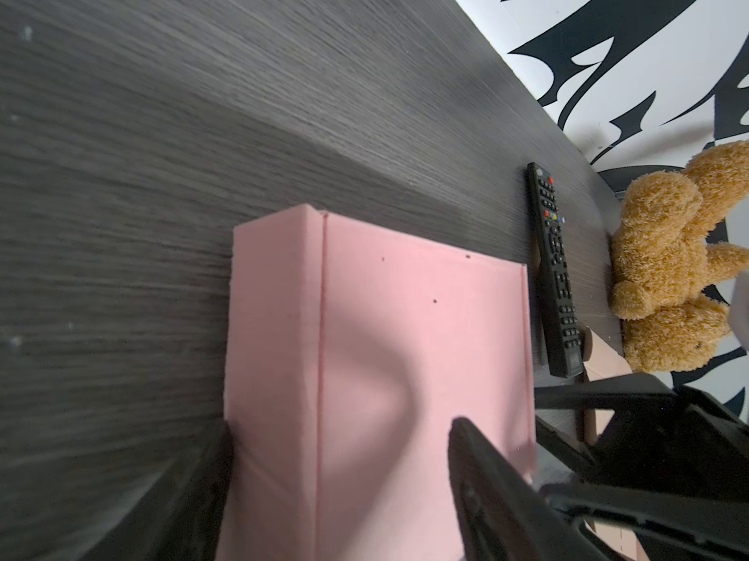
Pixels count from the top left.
If the black remote at (553,269) were pushed directly away from the lid at (415,337), would it move to the left or right in the image?
Answer: right
For someone facing the camera, would it be right to tell them the black remote at (553,269) is on their right compared to the lid at (415,337)?
Answer: no
By the rule that equal-sized things look smaller with distance, which of two equal-sized objects at these positions would seem largest, the lid at (415,337) or the black remote at (553,269)?
Answer: the lid
If someone wrongly assumed the black remote at (553,269) and the lid at (415,337) were equally far from the camera, would they underestimate or overestimate how big the black remote at (553,269) is compared with the lid at (415,337)?
Answer: underestimate
